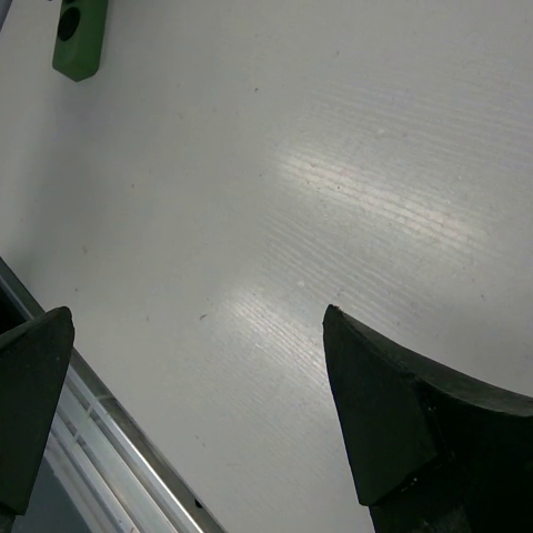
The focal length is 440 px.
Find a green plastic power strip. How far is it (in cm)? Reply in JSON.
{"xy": [74, 43], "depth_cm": 44.7}
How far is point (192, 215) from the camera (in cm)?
35.3
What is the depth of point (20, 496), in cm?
11.1
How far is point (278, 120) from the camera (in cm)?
31.7
